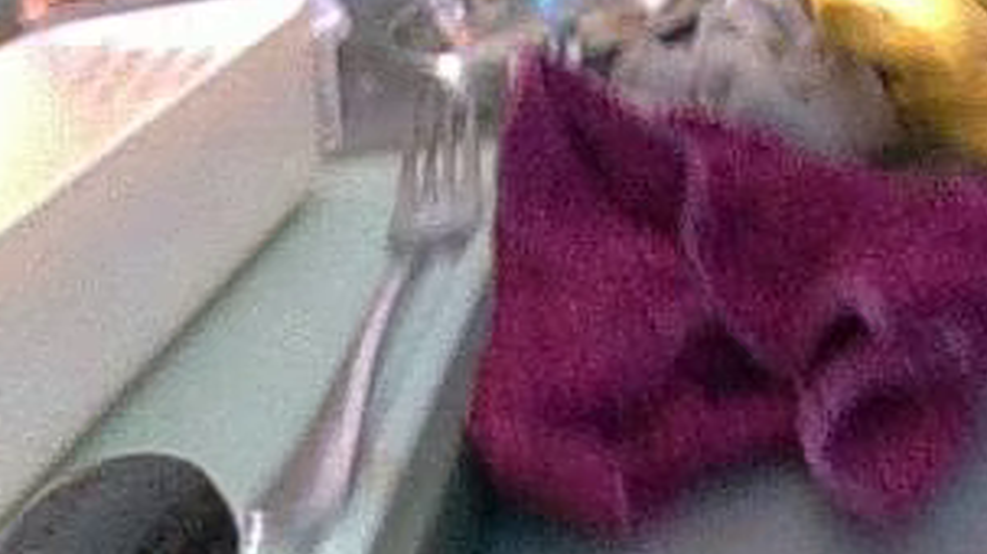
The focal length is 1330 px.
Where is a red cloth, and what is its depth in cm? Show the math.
Pixel: (737, 301)
Edge pixels: (495, 277), (978, 401)
Apparent span = √((978 − 495)² + (401 − 277)²) = 499 px
Real span ≈ 10.4 cm
Depth = focal length × real span / apparent span = 1330 × 10.4 / 499 = 27.7 cm
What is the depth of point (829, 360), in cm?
25.0
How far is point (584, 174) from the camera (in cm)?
28.7
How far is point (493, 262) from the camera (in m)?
0.29
